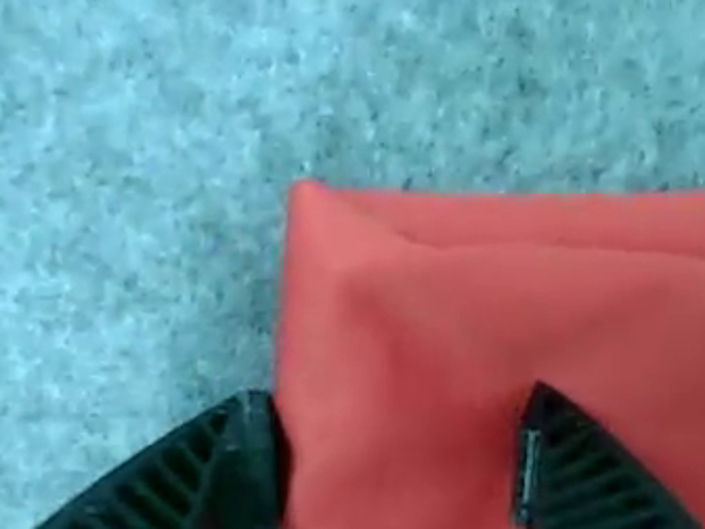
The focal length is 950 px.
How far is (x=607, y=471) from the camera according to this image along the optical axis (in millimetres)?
107

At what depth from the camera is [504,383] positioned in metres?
0.12

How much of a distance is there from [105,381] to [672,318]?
0.07 m

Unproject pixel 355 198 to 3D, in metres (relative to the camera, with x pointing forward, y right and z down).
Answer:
(0.117, 0.000, -0.008)

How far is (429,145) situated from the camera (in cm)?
12.0

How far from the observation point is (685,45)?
0.12 m

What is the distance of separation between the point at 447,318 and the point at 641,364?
1.06 inches

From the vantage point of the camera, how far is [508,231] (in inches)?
4.71

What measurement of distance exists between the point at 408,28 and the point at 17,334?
0.198 feet

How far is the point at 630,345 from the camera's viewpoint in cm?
12.4

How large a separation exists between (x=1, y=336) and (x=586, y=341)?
7.3 centimetres

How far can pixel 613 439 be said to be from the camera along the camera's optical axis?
0.11m

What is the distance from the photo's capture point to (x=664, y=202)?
0.402 ft

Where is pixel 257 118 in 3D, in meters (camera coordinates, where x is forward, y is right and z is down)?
(0.116, -0.012, -0.018)

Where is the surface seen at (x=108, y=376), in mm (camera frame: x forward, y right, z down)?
(116, -30, 14)

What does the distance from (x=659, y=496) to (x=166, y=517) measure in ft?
0.17

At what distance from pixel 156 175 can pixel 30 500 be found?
1.69 inches

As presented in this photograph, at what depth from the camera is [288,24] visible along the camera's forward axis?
115 millimetres
